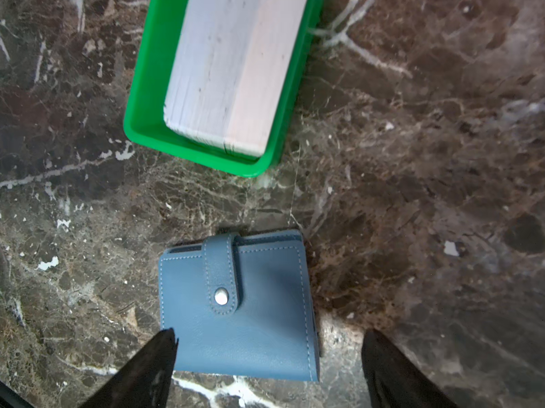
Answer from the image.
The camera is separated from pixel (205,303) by 14.2 centimeters.
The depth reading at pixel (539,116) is 11.0 centimeters.
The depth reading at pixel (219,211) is 15.9 centimeters.
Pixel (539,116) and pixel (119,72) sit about 27.3 centimeters from each other.
